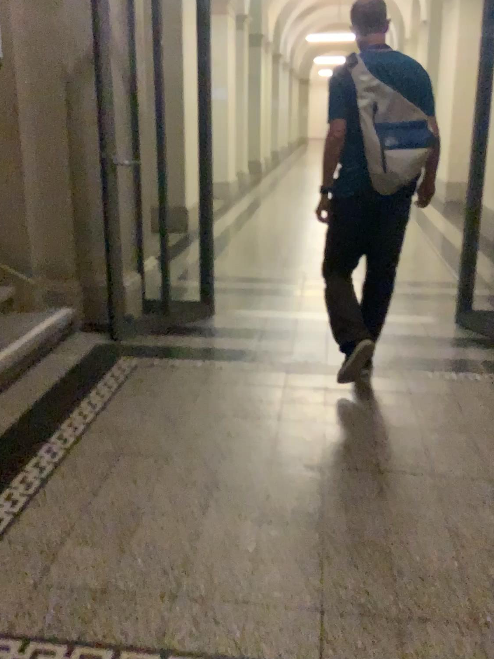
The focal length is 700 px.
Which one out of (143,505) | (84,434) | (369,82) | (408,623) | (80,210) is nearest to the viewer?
(408,623)

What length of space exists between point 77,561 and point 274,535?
0.60 m

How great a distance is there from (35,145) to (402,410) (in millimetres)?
2574

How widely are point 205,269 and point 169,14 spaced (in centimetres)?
162

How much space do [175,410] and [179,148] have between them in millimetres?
2084

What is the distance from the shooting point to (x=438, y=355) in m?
3.89

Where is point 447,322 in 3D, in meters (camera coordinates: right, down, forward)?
(1.25, -0.05, 4.43)

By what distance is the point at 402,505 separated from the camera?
7.92 ft

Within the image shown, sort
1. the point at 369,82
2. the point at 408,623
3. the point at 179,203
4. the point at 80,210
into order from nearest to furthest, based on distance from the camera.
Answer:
the point at 408,623
the point at 369,82
the point at 80,210
the point at 179,203

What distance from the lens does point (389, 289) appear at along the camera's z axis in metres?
3.64

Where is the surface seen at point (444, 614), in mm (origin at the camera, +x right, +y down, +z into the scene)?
(523, 753, 1912)

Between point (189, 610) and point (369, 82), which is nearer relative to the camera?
point (189, 610)

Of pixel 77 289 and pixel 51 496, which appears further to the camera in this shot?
pixel 77 289

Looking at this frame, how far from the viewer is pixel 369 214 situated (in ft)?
10.9

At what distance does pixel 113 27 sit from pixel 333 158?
5.86ft

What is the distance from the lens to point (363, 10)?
3.10 m

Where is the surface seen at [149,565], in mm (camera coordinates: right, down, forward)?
(-285, 688, 2081)

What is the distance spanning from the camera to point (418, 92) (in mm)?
3150

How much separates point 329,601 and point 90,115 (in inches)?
127

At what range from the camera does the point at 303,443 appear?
9.35ft

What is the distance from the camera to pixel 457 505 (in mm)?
2410

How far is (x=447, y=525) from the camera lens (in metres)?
2.30

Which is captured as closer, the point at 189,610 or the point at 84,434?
the point at 189,610
